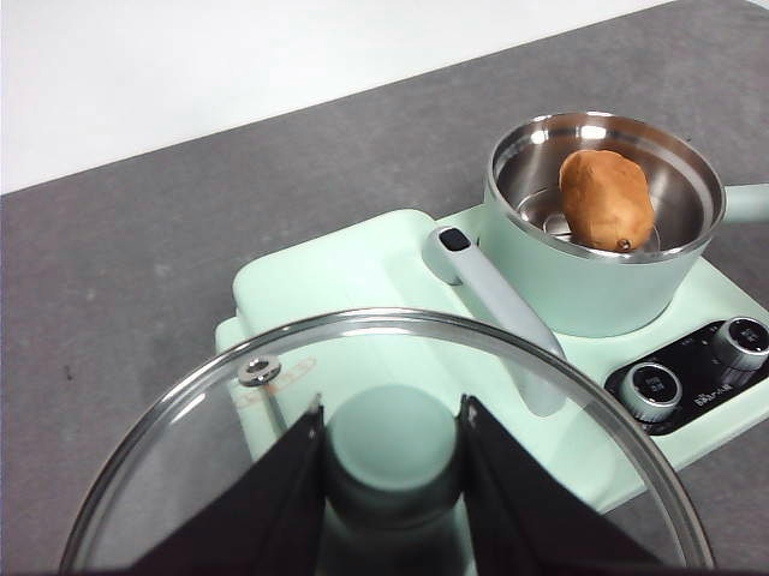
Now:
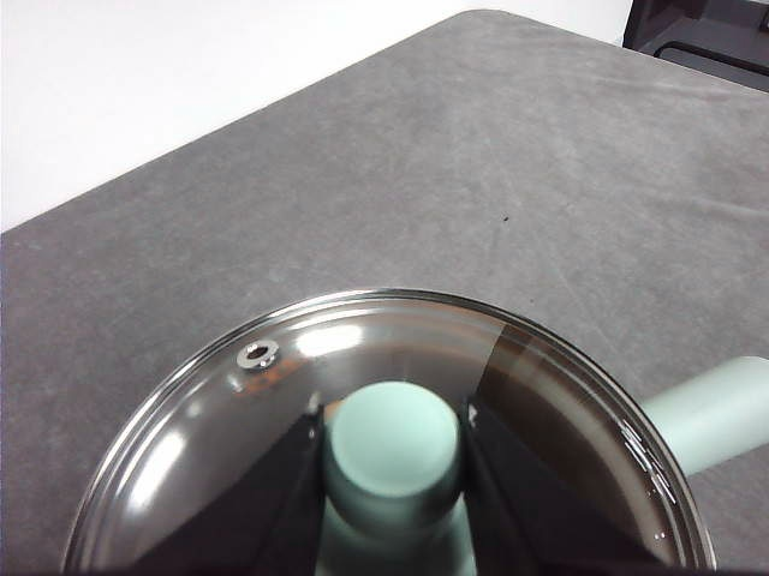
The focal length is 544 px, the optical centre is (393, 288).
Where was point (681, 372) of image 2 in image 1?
out of view
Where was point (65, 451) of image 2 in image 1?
[406, 195]
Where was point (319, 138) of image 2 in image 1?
[564, 68]
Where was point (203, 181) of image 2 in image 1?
[484, 82]
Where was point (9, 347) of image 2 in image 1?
[375, 146]
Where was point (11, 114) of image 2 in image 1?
[395, 18]
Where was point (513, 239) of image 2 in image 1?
hidden
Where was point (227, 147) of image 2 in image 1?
[501, 64]
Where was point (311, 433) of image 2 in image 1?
on the gripper
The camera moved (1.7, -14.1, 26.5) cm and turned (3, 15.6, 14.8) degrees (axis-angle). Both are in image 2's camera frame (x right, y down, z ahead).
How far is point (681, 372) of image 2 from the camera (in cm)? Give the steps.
In image 1: out of view, so can't triangulate
Depth by eye ≈ 34.7 cm
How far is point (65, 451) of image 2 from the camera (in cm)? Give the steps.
In image 1: (406, 195)
Lens distortion: small
Without the rotation = (406, 195) rotated by (-3, -15.6, -14.8) degrees = (236, 240)
Parallax in y = 240 − 451 = -211 px
Pixels from centre = 240 − 288 = -48 px
Depth = (focal length × move down − pixels from centre × move ahead) / parallax = (544 × (-14.1) − (-48) × 26.5) / (-211) = (-7670.4 − (-1272)) / (-211) = -6398.4 / (-211) = 30.3 cm
